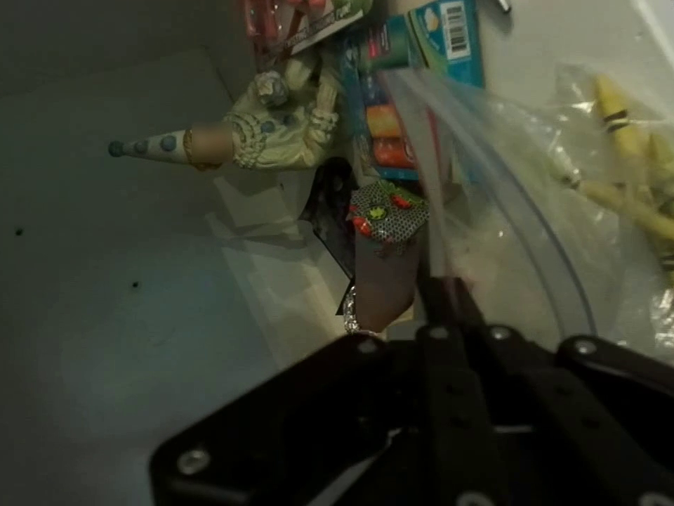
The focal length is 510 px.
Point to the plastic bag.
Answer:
(606, 232)

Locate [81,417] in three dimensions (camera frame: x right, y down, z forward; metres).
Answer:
(-0.228, 0.147, 0.464)

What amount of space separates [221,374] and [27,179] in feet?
0.854

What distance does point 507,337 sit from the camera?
125mm

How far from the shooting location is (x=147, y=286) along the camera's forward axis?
1.660 ft

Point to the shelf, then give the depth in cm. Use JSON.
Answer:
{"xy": [565, 34], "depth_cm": 21.8}

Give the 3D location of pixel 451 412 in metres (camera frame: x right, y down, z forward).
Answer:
(0.020, 0.028, 0.090)

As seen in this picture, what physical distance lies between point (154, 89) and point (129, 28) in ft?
0.236

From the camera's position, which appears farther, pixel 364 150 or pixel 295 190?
pixel 295 190

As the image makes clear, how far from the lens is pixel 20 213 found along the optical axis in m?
0.484

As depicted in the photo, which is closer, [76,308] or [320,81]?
[320,81]

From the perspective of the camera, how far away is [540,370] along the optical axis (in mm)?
104

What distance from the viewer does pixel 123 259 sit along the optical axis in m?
0.505

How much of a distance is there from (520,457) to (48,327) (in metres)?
0.483

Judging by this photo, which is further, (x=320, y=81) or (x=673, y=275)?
(x=320, y=81)

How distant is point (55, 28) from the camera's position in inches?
17.51

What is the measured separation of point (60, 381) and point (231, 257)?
19.1cm

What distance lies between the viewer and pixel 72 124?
1.695 ft

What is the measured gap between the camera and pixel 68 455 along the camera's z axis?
45.5cm
